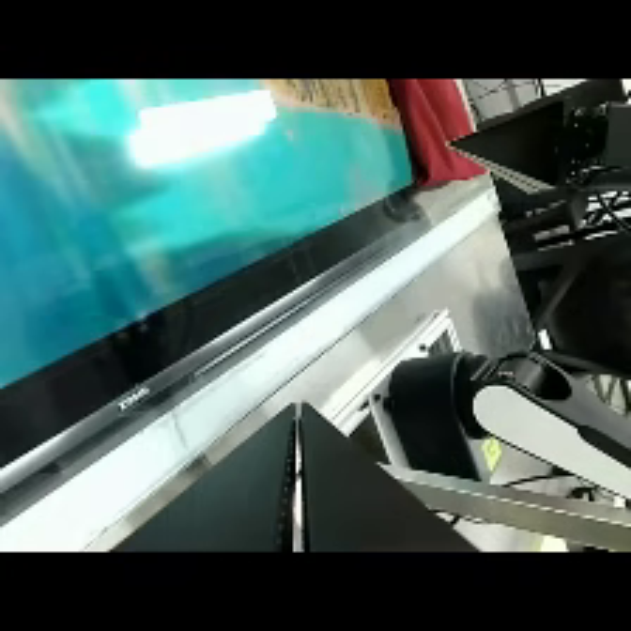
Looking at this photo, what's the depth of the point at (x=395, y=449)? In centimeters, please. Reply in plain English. The range from the camera to the point at (x=395, y=449) is 64.7 centimeters.
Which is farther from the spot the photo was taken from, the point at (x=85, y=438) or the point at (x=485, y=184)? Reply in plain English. Comparing the point at (x=85, y=438) with the point at (x=485, y=184), the object at greater depth is the point at (x=485, y=184).
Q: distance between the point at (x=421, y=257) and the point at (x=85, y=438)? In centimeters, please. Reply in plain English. The Euclidean distance from the point at (x=421, y=257) to the point at (x=85, y=438) measures 52.4 centimeters.
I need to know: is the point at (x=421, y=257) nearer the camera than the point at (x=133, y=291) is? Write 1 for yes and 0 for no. 0
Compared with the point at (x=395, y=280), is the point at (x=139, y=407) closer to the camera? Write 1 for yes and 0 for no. 1
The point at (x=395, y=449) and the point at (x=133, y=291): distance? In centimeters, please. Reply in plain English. The distance separating the point at (x=395, y=449) and the point at (x=133, y=291) is roughly 30.3 centimeters.
